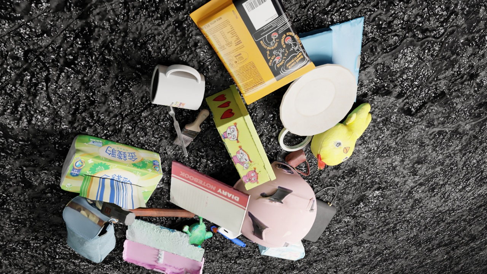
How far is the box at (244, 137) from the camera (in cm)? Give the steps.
Edge pixels: (220, 91), (260, 184)
Actual size across the line of sight ≈ 23.0 cm
Apparent size = √((260 - 220)² + (184 - 91)²) = 101 px
Focal length ≈ 350 px
Depth = focal length · actual size / apparent size = 350 · 23.0 / 101 = 79.7 cm
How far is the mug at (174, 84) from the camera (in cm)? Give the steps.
Edge pixels: (150, 87), (204, 87)
Actual size across the line of sight ≈ 10.6 cm
Apparent size = 204 - 150 = 54 px
Depth = focal length · actual size / apparent size = 350 · 10.6 / 54 = 68.7 cm
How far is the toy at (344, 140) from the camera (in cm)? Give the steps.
Edge pixels: (312, 153), (371, 115)
Actual size across the line of sight ≈ 18.3 cm
Apparent size = √((371 - 312)² + (153 - 115)²) = 70 px
Depth = focal length · actual size / apparent size = 350 · 18.3 / 70 = 91.5 cm
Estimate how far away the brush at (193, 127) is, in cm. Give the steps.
Edge pixels: (207, 110), (179, 145)
Actual size across the line of sight ≈ 10.2 cm
Apparent size = √((207 - 179)² + (145 - 110)²) = 45 px
Depth = focal length · actual size / apparent size = 350 · 10.2 / 45 = 79.3 cm
